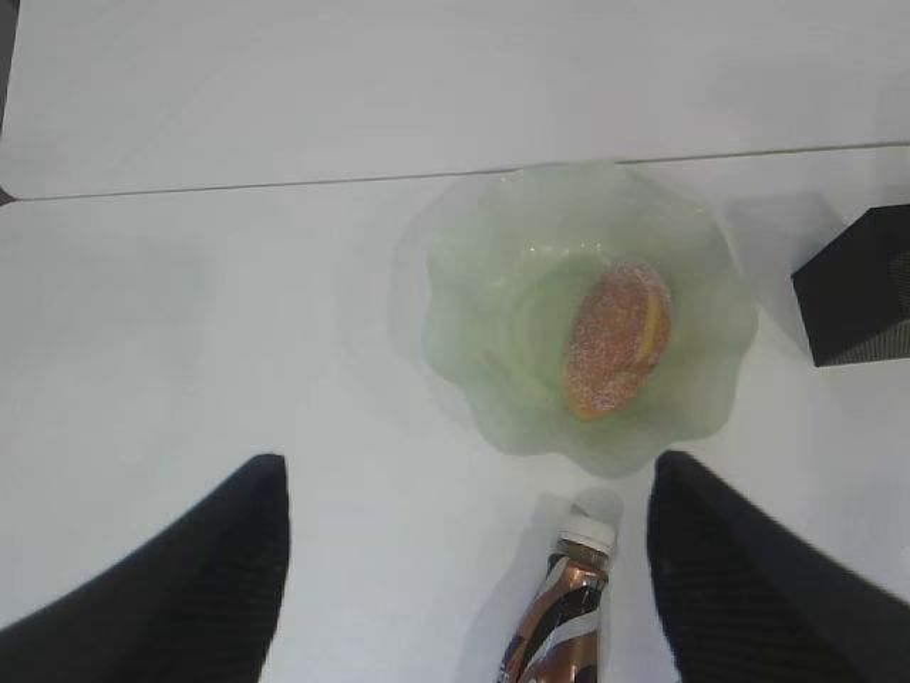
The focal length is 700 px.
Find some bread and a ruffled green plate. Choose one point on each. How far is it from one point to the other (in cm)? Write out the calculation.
Bread: pixel (620, 335), depth ≈ 44.5 cm
Ruffled green plate: pixel (516, 263), depth ≈ 51.9 cm
Difference in the image plane ≈ 7.9 cm
Depth difference = 51.9 - 44.5 = 7.4 cm
Distance = √(difference in the image plane² + depth difference²) = √(7.9² + 7.4²) = 10.8 cm
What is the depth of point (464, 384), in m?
0.448
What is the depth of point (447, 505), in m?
0.474
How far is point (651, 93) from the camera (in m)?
0.578
